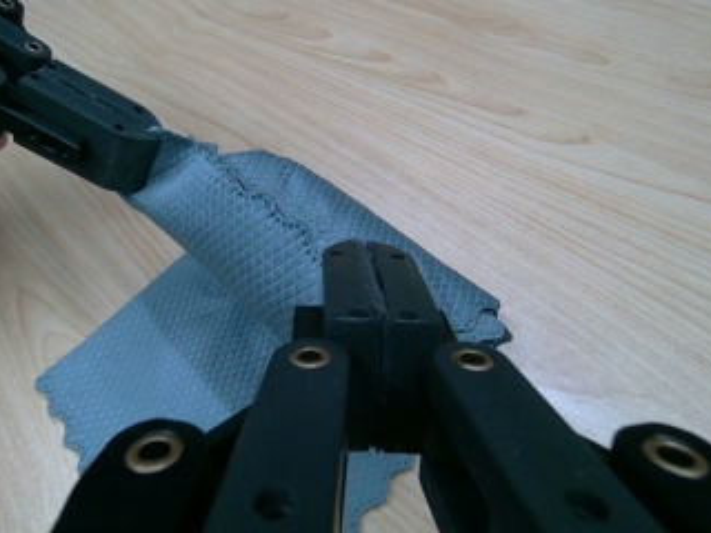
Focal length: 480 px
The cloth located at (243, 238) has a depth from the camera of 12.8 centimetres.
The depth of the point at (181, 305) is 19.0 centimetres.
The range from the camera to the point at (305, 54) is 28.9 centimetres.
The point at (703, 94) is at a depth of 23.2 centimetres.
